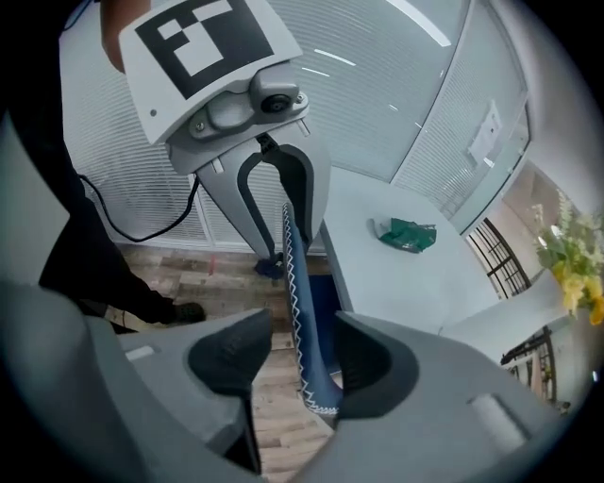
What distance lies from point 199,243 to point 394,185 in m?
1.459

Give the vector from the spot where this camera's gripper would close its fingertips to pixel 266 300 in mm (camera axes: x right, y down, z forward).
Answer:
(-246, 363, 838)

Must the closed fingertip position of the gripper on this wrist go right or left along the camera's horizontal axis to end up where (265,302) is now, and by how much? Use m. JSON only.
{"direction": "left", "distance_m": 0.250}

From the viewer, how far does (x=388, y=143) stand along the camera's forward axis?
0.608m

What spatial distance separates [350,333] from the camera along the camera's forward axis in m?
0.072

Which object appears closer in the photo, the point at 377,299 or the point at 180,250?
the point at 377,299

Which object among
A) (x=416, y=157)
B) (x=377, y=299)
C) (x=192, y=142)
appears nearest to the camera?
(x=192, y=142)

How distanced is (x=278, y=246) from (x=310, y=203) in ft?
3.476

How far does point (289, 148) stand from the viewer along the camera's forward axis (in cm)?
10.0

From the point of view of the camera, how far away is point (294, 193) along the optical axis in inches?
5.48

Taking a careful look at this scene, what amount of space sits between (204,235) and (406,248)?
3.893ft

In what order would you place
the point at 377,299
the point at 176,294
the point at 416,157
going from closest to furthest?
1. the point at 377,299
2. the point at 416,157
3. the point at 176,294

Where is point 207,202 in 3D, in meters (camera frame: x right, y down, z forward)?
(-0.572, -0.234, 0.748)

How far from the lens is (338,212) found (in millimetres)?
390

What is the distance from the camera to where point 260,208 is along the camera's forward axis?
846 millimetres

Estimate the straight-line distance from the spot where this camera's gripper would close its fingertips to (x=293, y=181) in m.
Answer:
0.117

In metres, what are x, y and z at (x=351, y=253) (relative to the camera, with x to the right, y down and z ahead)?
(0.106, 0.026, 0.299)

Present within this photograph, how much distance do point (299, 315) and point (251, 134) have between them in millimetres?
131

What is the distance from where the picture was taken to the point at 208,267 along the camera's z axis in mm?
983

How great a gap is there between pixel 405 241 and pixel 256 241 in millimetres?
369

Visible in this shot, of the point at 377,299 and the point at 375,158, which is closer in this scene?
the point at 377,299

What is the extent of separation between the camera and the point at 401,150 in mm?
638

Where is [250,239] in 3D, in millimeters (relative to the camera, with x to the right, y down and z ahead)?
(-46, -2, 121)

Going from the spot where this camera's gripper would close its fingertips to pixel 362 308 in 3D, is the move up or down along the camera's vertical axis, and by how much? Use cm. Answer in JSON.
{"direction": "down", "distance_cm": 6.2}

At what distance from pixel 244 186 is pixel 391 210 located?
0.558 meters

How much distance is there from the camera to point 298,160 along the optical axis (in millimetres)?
109
